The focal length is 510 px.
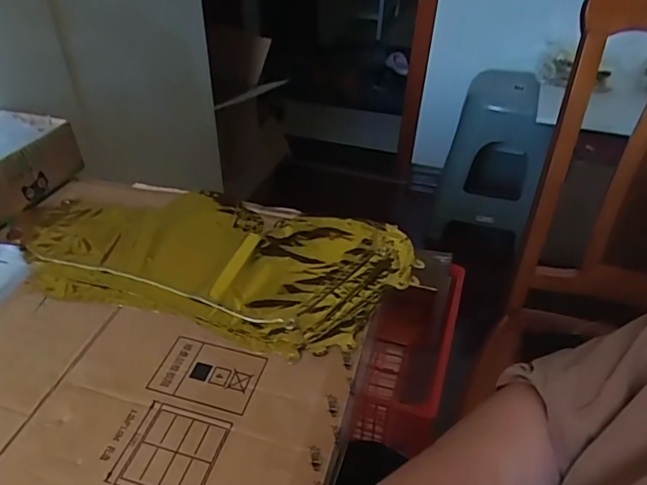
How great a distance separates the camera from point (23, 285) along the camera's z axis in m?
0.53

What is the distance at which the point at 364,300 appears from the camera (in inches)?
20.80

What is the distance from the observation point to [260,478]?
36.1cm

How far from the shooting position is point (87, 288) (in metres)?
0.52

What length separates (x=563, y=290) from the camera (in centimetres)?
103.9

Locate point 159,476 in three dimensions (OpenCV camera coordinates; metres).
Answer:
(-0.125, 0.178, 0.355)

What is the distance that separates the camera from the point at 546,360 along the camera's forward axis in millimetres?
360

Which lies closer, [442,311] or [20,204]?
[20,204]

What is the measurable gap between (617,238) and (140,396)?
40.86 inches

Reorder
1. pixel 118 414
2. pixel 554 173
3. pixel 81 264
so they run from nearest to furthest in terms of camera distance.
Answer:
pixel 118 414 < pixel 81 264 < pixel 554 173

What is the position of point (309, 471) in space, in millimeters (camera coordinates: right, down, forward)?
(-12, 177, 368)

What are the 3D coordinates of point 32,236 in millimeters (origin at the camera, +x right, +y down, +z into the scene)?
(-356, -4, 598)

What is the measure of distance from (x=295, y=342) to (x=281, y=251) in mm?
155

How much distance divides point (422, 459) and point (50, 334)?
365mm

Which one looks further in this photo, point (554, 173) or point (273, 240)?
point (554, 173)

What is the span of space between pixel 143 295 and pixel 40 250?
164mm

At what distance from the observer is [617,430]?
0.861 ft

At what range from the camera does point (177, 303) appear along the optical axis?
0.51m

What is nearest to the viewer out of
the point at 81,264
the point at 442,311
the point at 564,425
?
the point at 564,425

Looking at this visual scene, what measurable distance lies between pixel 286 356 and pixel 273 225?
21.7 centimetres

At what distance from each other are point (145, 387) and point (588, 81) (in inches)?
37.21

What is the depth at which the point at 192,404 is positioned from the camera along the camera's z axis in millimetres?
407
